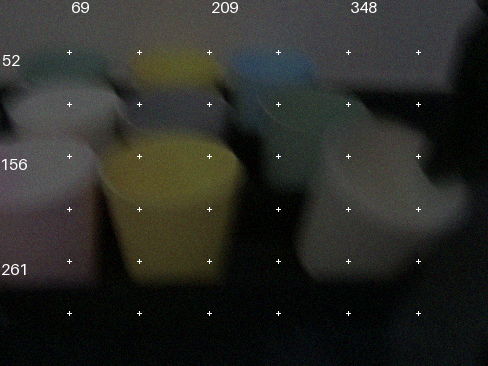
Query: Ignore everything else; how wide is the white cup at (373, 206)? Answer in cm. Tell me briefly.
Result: The width of the white cup at (373, 206) is 7.1 centimetres.
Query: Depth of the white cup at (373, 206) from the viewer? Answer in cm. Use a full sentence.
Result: Judging by eye, the white cup at (373, 206) is 24.6 centimetres from the camera.
